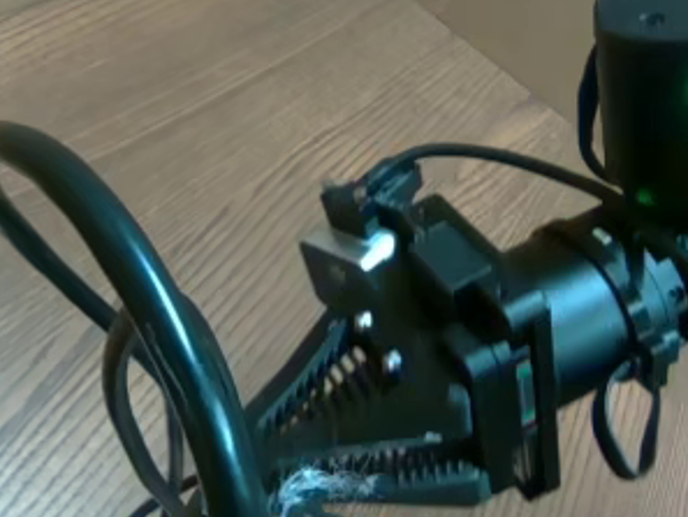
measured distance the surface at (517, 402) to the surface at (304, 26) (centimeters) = 66.4
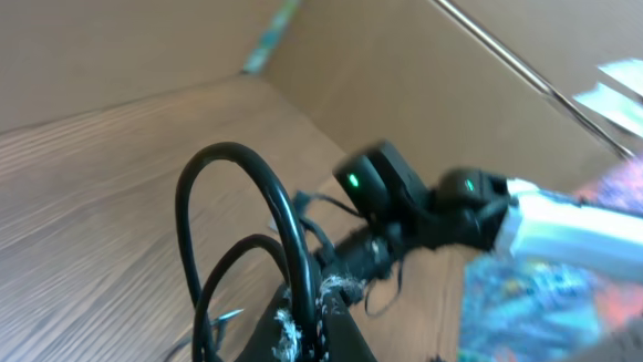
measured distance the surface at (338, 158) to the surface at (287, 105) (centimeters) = 21.4
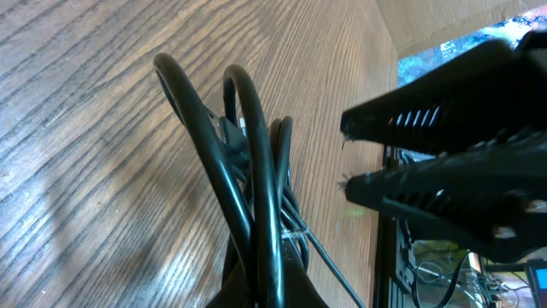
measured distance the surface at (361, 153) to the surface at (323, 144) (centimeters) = 11.4
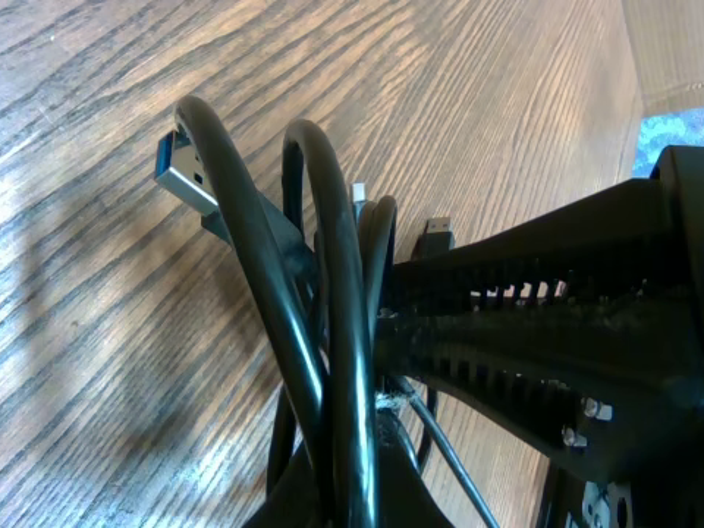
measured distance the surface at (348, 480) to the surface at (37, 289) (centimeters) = 9.5
